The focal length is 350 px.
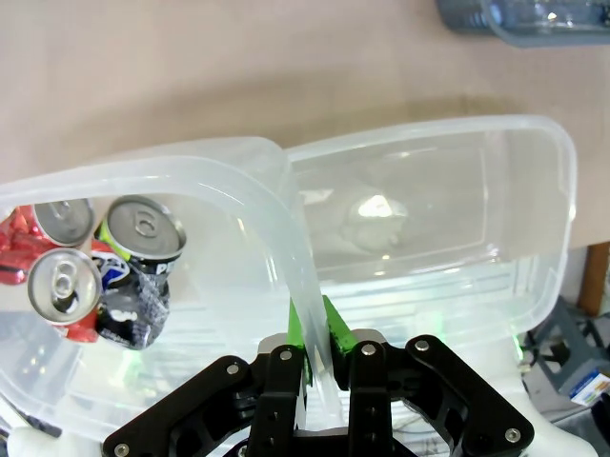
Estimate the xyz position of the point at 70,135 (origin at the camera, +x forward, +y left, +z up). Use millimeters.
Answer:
(331, 278, 118)

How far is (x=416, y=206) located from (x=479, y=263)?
109 millimetres

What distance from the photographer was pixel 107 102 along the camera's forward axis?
310 mm

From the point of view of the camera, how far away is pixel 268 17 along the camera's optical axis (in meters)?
0.263

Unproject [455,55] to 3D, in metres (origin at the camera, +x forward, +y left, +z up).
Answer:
(0.263, -0.135, 0.162)

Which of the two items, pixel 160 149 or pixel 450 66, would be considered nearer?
pixel 450 66

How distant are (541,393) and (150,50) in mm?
2466

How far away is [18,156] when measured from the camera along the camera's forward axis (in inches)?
13.70

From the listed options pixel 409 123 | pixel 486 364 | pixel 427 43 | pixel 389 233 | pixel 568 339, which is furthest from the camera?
pixel 568 339

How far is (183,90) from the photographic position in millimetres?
301

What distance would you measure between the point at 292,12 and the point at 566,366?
5.587 feet

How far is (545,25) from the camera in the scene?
149 mm

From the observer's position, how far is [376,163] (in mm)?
322

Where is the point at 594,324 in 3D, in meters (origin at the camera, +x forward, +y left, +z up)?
(1.270, -1.467, -0.452)

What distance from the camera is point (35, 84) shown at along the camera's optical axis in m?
0.299

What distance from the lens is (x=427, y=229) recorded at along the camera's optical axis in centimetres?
35.0

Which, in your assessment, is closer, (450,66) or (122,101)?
(450,66)

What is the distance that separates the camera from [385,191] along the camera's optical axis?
33.4 cm

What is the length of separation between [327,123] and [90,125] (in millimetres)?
264

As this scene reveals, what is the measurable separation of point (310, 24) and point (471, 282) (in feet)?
1.072

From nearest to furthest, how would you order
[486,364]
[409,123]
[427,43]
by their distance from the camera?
[427,43] → [409,123] → [486,364]

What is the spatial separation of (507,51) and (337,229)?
25.2 centimetres

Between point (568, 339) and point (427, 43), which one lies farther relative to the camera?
point (568, 339)
